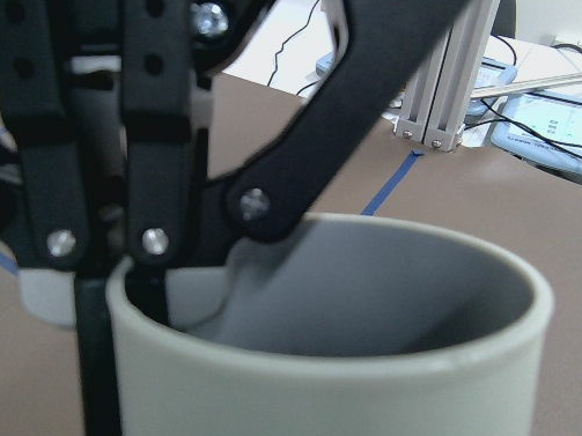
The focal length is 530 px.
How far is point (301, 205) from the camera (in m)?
0.10
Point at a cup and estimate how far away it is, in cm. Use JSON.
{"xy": [352, 316], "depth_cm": 15.7}
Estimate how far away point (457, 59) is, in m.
0.52
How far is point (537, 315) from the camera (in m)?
0.10
